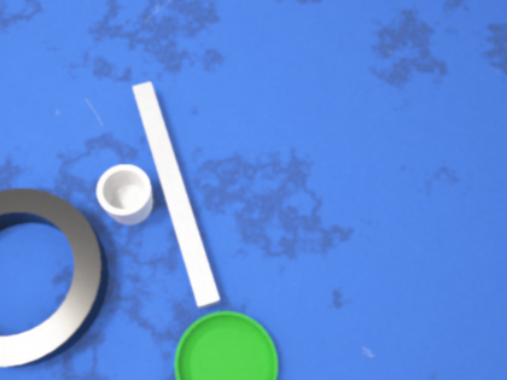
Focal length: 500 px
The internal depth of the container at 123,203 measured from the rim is 0.024 m.
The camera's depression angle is 69 deg.
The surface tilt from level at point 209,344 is 0 deg.
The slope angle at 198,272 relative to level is 0 deg.
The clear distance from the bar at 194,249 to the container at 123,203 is 0.008 m.
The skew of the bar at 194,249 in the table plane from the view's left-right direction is 71 deg.
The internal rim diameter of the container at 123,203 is 0.027 m.
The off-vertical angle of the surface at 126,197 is 90 deg.
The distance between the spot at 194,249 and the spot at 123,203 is 0.060 m.
